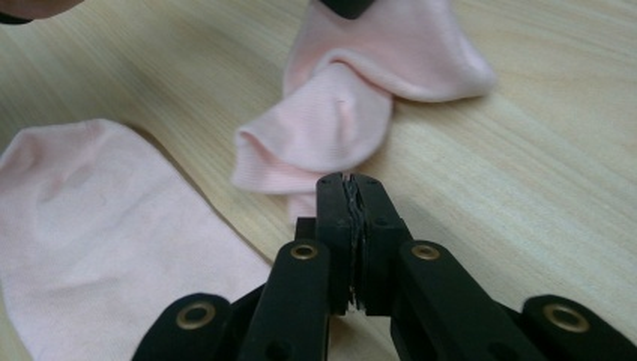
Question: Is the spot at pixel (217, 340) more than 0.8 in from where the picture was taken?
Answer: yes

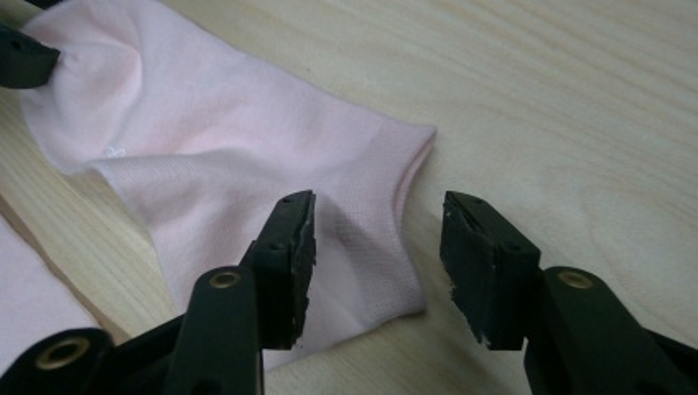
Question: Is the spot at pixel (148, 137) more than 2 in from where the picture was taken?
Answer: yes

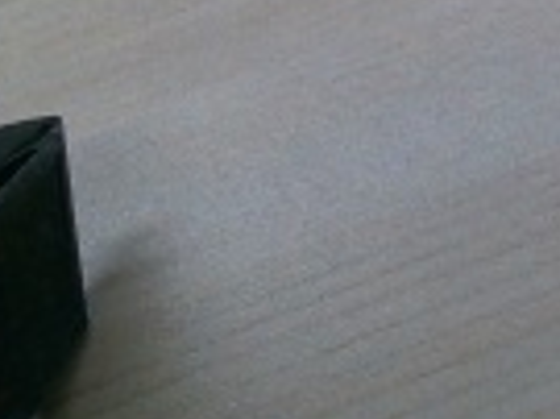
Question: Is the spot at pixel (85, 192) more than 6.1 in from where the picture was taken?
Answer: no

